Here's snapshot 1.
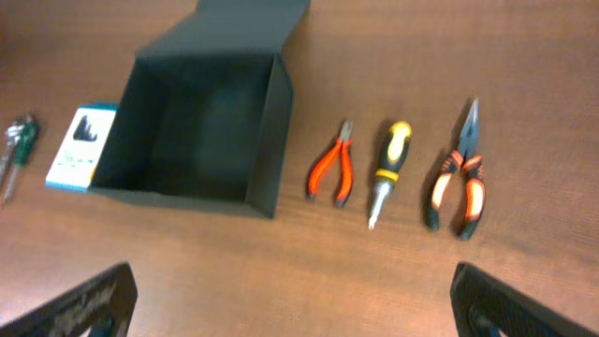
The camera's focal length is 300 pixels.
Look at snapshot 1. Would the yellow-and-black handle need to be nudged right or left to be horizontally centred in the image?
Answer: Left
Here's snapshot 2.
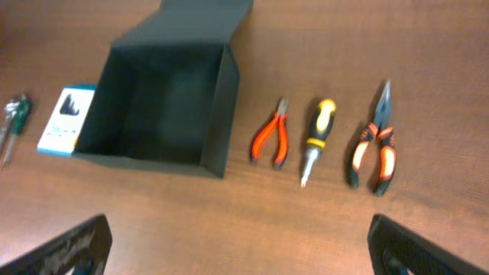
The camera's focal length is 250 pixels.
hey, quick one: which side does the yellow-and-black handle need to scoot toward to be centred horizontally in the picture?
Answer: Left
